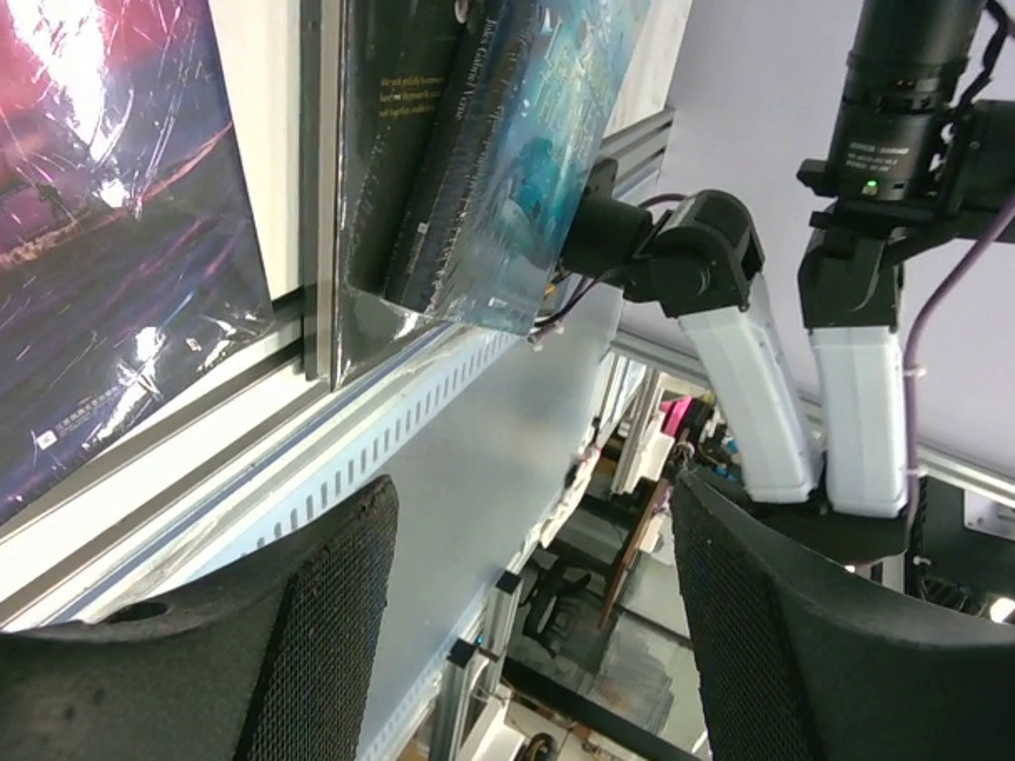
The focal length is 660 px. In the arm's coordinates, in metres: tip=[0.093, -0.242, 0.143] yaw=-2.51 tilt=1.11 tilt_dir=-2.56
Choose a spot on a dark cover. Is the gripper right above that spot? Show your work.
Dark cover: at (129, 272)
Going straight down, the gripper lands at: (148, 316)
Offset right in the picture ≈ 0.002 m
Offset up in the picture ≈ 0.015 m
Picture right, in the arm's axes = (cos(yaw), sin(yaw)) = (cos(-2.51), sin(-2.51)) = (-0.807, -0.590)
Picture up, in the arm's axes = (-sin(yaw), cos(yaw)) = (0.590, -0.807)
Move = offset right × picture right + offset up × picture up = 0.002 × (-0.807, -0.590) + 0.015 × (0.590, -0.807) = (0.007, -0.013) m
New position = tip + move = (0.093, -0.242) + (0.007, -0.013) = (0.100, -0.255) m
Distance to move = √(0.007² + (-0.013)²) = 0.015 m
Lined up (within 0.02 m)? 0.015 < 0.02, so yes
